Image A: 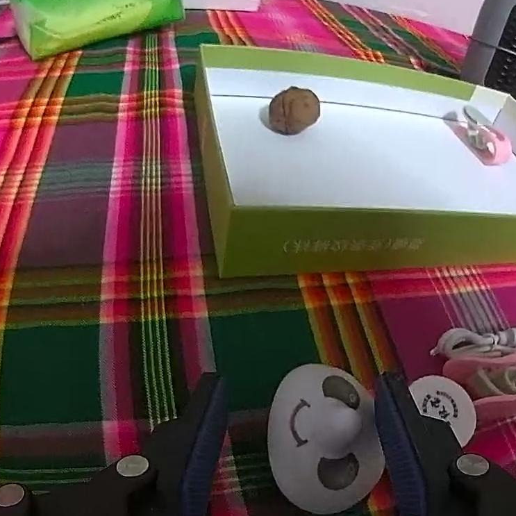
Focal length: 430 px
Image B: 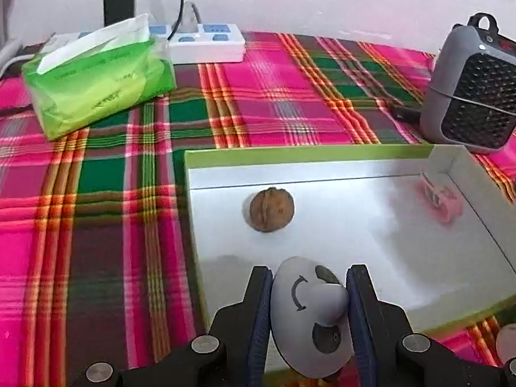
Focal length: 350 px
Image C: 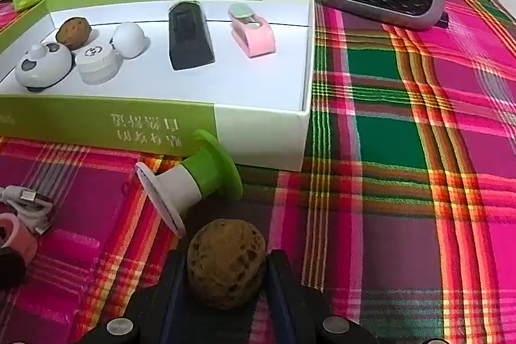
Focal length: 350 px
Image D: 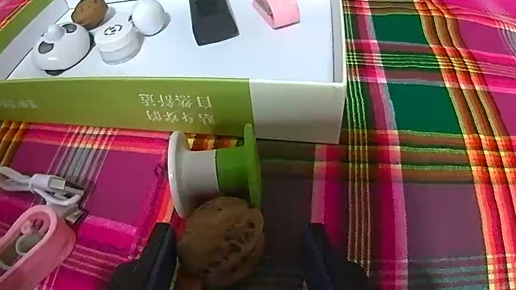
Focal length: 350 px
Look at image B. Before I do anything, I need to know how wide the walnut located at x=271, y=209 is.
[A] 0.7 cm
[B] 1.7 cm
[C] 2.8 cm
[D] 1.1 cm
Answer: [C]
